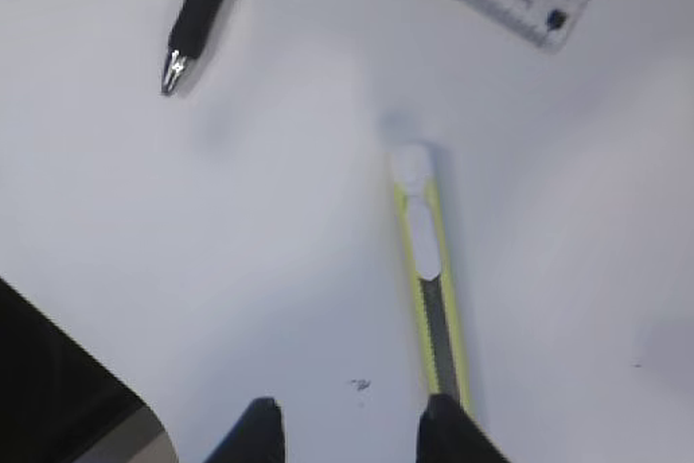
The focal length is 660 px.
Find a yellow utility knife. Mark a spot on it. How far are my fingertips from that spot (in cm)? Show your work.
Where the fingertips would meet: pixel (347, 416), depth ≈ 12.1 cm
Yellow utility knife: pixel (412, 167), depth ≈ 22.3 cm
Ahead = object depth - fingertip depth = 22.3 - 12.1 = 10.2 cm
Right of the fingertips ≈ 2.1 cm
Down from the fingertips ≈ -6.3 cm
Distance = √(ahead² + right² + down²) = √(10.2² + 2.1² + (-6.3)²) = 12.2 cm
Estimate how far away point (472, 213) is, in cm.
23.6
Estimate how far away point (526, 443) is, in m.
0.256
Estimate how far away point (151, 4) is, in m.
0.231
